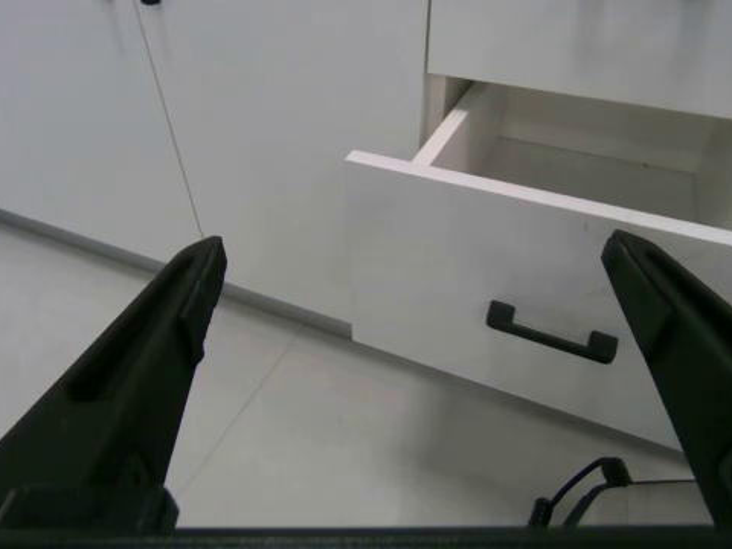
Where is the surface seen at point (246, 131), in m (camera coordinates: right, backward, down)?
(-0.160, -0.679, -0.191)

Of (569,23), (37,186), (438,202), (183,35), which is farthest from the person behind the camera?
(37,186)

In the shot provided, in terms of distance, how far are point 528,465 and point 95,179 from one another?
0.87 metres

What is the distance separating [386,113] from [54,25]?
0.51m

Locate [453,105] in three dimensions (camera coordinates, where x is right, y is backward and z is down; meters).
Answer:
(0.099, -0.565, -0.190)

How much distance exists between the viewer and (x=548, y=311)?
394 millimetres

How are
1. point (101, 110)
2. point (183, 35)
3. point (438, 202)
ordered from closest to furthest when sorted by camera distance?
point (438, 202)
point (183, 35)
point (101, 110)

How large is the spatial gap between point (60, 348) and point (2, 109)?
0.43m

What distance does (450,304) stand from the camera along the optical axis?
1.422 ft

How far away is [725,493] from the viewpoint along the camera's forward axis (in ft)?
0.28

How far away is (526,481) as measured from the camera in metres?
0.74

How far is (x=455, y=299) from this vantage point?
428 millimetres

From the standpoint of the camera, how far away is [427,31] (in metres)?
0.50

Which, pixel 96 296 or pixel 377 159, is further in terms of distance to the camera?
pixel 96 296

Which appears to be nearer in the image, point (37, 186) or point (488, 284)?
point (488, 284)

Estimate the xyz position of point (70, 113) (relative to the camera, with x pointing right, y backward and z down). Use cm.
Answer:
(-46.9, -81.1, -25.6)

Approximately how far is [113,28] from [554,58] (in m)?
0.56

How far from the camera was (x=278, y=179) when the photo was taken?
2.318 feet

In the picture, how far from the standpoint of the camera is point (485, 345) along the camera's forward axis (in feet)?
1.47

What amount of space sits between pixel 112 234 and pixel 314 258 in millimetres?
464

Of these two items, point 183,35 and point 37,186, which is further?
point 37,186

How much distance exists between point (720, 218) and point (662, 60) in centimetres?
20.1

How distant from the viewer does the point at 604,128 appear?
27.73 inches
